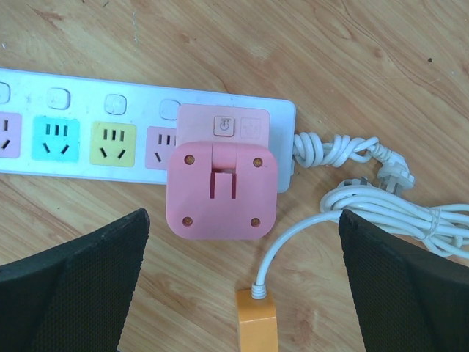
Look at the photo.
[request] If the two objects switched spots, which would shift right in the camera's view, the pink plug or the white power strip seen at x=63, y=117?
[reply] the white power strip
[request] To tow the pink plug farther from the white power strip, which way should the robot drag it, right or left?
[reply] right
